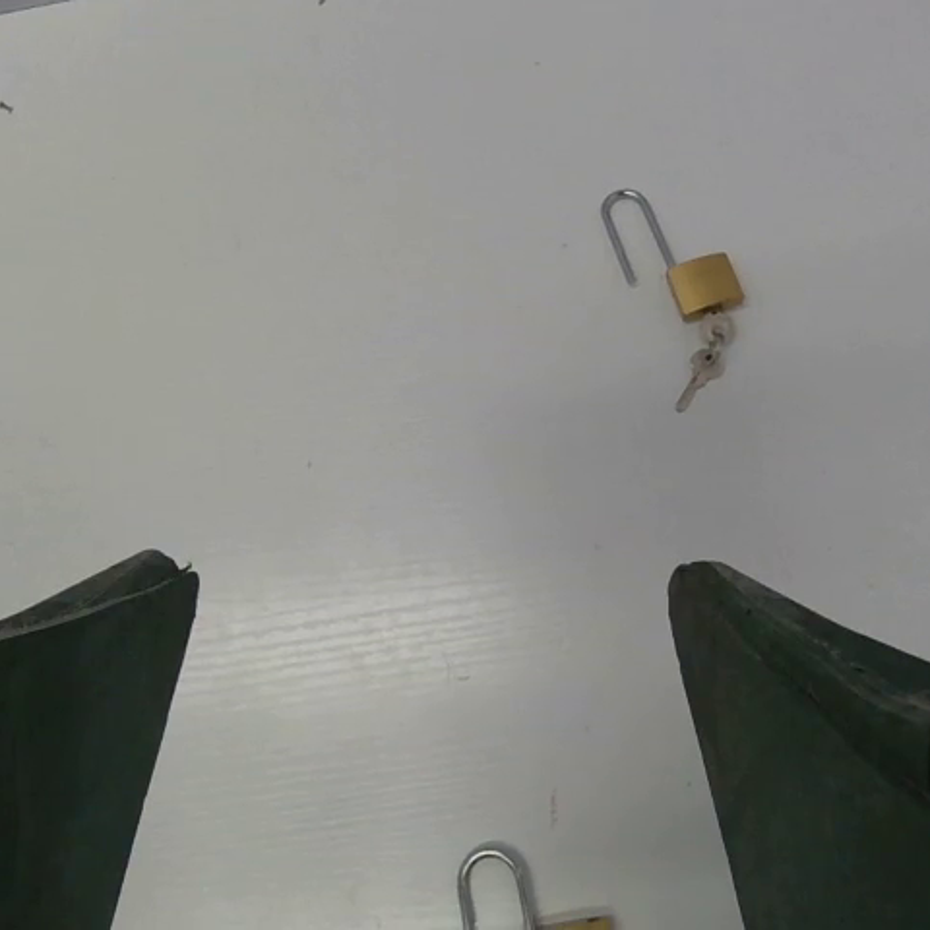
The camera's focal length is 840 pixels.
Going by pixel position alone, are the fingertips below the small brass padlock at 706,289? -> yes
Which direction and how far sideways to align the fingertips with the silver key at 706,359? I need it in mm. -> right 130 mm
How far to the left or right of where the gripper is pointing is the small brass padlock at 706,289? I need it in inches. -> right 5.1 in
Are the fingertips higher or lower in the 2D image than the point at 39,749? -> higher
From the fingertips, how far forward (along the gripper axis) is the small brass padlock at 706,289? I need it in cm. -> 24.2 cm
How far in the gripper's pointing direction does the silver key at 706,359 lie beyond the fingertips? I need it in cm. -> 21.5 cm
